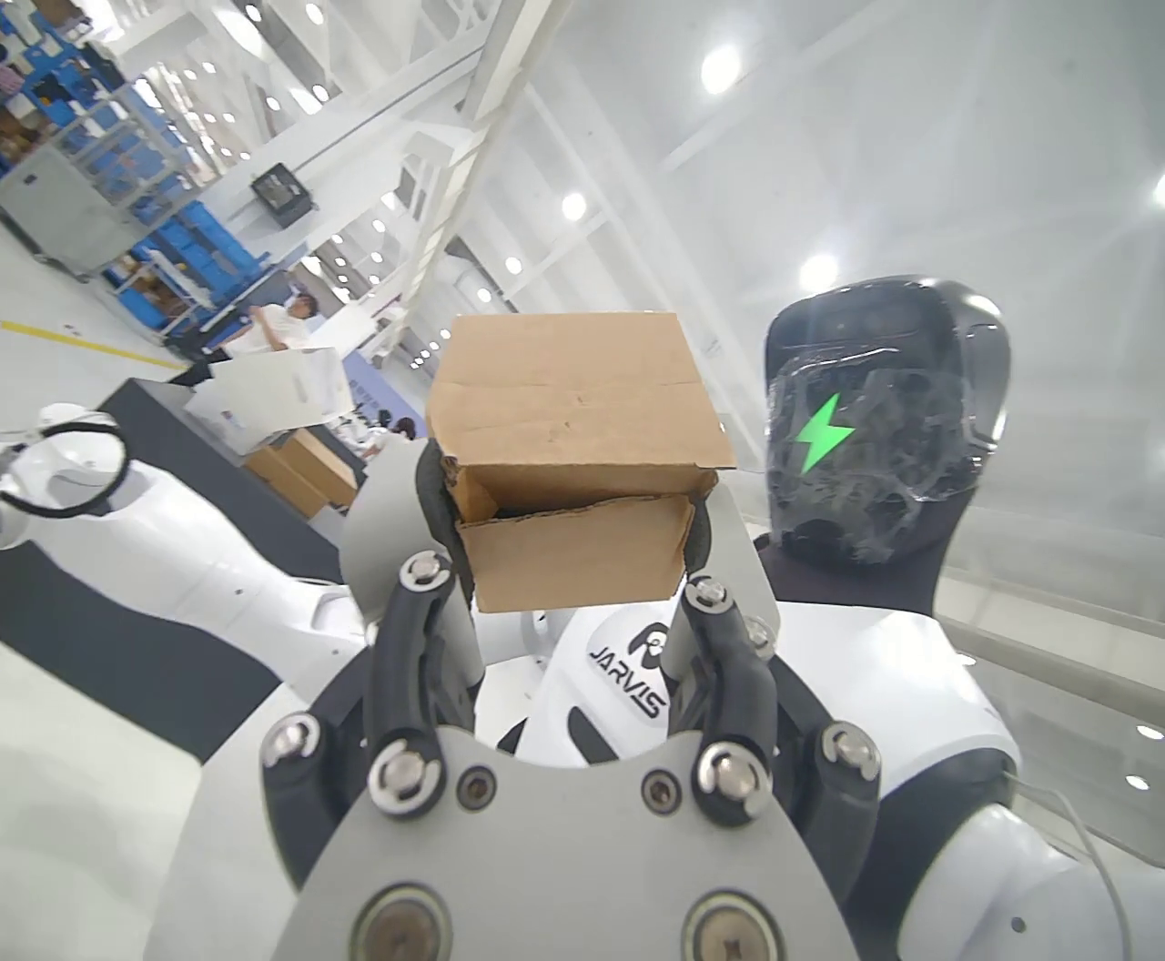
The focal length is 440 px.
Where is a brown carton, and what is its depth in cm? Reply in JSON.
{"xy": [580, 435], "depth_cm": 11.3}
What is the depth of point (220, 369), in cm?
105.4
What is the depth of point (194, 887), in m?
0.997
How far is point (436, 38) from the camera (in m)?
5.363
